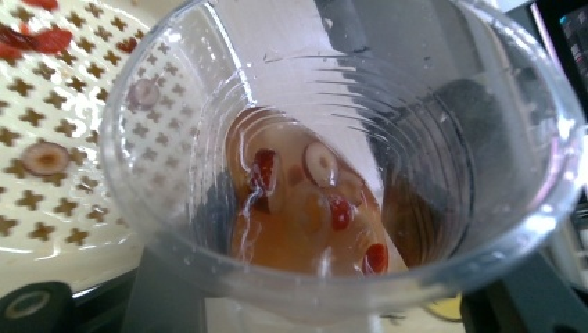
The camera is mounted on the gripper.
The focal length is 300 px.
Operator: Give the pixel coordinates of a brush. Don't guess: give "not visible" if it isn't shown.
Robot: not visible
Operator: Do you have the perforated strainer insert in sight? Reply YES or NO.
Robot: YES.
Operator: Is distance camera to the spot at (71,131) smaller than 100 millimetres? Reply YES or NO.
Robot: NO.
